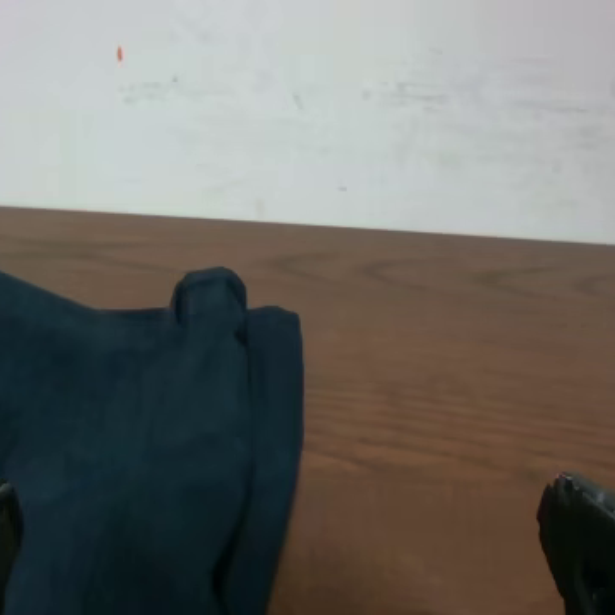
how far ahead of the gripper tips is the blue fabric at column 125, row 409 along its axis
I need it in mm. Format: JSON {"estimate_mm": 179}
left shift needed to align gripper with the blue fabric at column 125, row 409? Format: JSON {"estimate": true}
